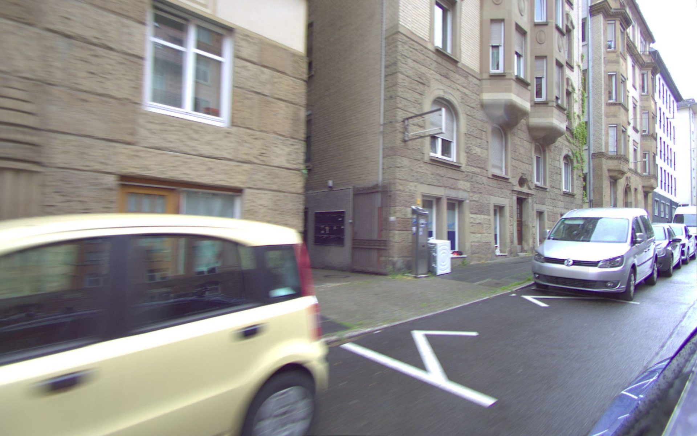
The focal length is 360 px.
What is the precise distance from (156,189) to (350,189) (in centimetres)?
594

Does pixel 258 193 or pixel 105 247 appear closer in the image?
pixel 105 247

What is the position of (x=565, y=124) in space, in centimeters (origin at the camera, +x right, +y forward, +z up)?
(1086, 1767, 424)

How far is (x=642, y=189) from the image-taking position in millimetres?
28868

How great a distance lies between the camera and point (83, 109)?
507cm

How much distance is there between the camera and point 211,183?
20.6ft

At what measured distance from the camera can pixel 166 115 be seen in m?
5.84

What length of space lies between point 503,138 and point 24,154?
13.9m

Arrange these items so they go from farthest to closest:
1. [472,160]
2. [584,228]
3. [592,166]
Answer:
1. [592,166]
2. [472,160]
3. [584,228]

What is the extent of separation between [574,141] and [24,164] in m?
21.4

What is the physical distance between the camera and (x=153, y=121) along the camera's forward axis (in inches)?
224

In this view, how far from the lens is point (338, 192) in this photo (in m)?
11.2

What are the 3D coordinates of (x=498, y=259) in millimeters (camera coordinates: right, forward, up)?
(5371, 12499, -1523)

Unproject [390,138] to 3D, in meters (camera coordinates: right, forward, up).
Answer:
(1.24, 9.71, 1.96)

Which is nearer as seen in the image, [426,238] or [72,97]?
[72,97]

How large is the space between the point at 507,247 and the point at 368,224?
21.1ft

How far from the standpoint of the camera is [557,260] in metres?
7.24

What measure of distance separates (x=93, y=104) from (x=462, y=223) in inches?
398

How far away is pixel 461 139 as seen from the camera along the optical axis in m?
11.6

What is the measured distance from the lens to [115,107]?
17.6ft

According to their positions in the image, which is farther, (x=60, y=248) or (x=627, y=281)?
(x=627, y=281)

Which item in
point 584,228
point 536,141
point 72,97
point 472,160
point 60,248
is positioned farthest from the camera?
point 536,141

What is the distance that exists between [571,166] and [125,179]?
20.3 meters
